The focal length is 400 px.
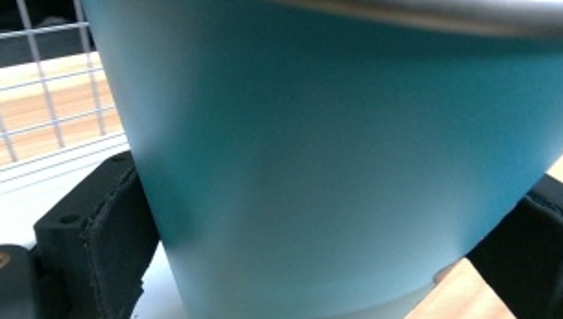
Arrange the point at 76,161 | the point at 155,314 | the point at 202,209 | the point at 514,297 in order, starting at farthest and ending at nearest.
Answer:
the point at 76,161
the point at 155,314
the point at 514,297
the point at 202,209

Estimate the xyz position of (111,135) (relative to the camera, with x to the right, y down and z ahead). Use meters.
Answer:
(-0.105, -0.015, 0.249)

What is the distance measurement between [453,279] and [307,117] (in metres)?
0.208

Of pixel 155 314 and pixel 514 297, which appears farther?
pixel 155 314

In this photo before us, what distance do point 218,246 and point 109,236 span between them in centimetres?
2.5

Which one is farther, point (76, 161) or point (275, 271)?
point (76, 161)

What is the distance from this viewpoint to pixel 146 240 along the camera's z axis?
0.297 ft

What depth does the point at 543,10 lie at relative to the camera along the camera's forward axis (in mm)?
36

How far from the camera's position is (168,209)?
6.7 centimetres

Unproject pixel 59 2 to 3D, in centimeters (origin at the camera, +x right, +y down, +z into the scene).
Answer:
(-102.1, -72.2, 187.7)

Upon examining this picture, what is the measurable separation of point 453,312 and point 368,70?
19.9cm

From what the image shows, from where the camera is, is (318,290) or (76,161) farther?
(76,161)

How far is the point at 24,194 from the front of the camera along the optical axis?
0.204m

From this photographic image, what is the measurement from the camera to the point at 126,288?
8.1 cm

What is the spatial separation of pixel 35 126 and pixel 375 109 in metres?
0.230

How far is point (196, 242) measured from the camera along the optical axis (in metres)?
0.067

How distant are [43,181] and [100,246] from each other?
0.169 meters

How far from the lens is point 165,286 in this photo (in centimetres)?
17.6

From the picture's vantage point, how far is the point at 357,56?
0.120ft

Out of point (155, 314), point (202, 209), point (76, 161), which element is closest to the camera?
point (202, 209)

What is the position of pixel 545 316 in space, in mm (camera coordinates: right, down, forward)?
(51, 31, 76)

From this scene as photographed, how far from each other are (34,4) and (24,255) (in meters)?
2.101

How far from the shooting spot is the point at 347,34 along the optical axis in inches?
1.39
